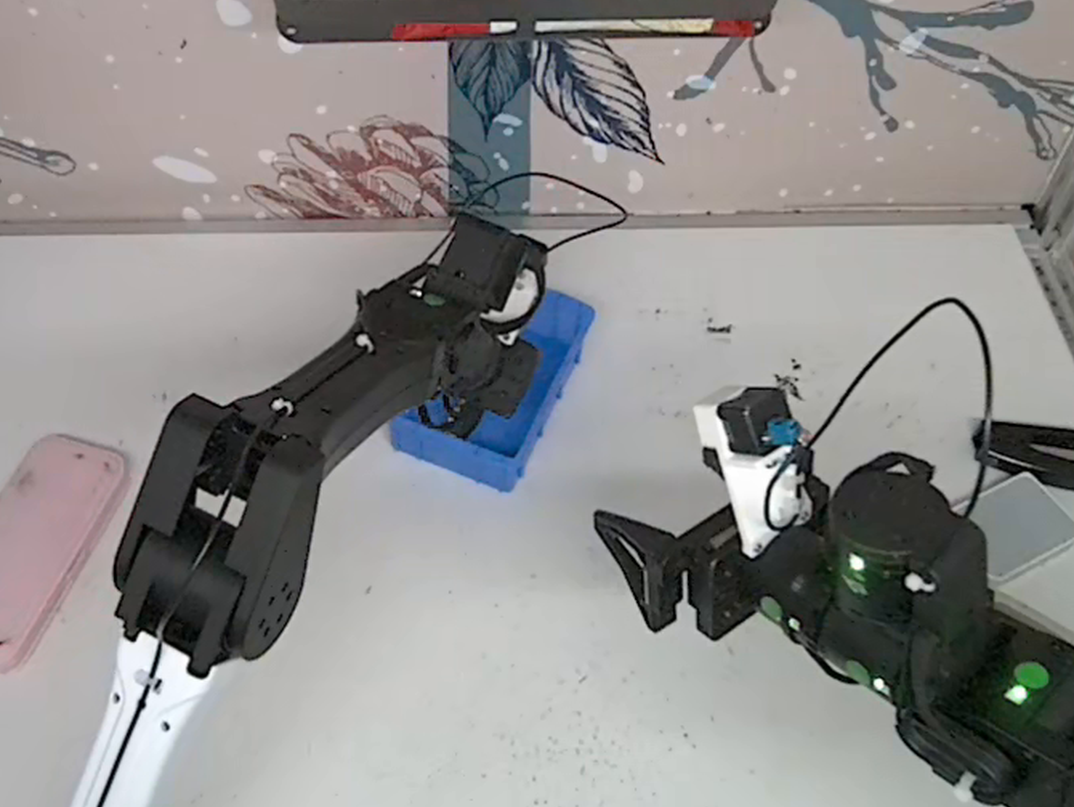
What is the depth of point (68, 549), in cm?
96.4
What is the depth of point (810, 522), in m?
0.69
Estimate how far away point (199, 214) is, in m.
1.27
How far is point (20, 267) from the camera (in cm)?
123.2
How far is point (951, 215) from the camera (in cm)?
128.0
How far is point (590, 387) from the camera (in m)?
1.10
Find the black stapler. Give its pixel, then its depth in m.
(1049, 454), 1.021 m
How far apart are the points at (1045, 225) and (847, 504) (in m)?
0.83
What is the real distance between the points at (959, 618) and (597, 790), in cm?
38.2
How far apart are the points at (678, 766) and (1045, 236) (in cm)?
74.2
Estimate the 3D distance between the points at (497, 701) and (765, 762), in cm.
20.4
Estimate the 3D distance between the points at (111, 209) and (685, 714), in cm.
78.7
